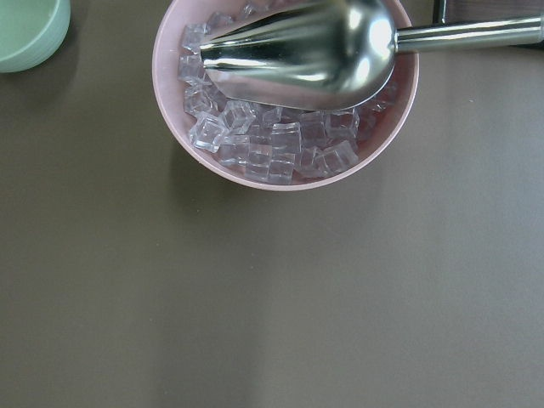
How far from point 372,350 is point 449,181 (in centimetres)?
17.3

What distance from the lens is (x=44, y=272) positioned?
371 millimetres

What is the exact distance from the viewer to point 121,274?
36.8 cm

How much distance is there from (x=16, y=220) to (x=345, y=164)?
1.038ft

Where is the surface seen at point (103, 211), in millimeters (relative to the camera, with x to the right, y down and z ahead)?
(-163, 8, 378)

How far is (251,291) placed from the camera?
363mm

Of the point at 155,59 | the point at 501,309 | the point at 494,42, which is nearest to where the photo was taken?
the point at 494,42

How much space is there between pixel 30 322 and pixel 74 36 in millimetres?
289

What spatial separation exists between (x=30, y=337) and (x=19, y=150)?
0.181 metres

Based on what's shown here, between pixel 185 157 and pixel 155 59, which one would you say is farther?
pixel 185 157

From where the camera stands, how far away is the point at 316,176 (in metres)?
0.322

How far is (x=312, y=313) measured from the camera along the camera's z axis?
0.358 meters

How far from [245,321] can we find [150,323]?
88 millimetres

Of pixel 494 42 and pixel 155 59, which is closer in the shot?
pixel 494 42

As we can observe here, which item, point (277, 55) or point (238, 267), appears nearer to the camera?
point (277, 55)

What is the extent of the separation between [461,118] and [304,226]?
7.33 inches

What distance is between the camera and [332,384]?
34.8 centimetres

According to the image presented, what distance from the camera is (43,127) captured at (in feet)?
1.291

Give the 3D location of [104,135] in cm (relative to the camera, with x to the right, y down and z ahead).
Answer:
(-16.7, -6.7, 39.0)

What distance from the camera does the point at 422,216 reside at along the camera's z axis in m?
0.370

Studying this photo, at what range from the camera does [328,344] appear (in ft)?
1.161

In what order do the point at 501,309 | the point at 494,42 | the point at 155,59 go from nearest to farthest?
1. the point at 494,42
2. the point at 155,59
3. the point at 501,309

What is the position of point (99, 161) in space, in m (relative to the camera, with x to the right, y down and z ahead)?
(-0.170, -0.040, 0.386)
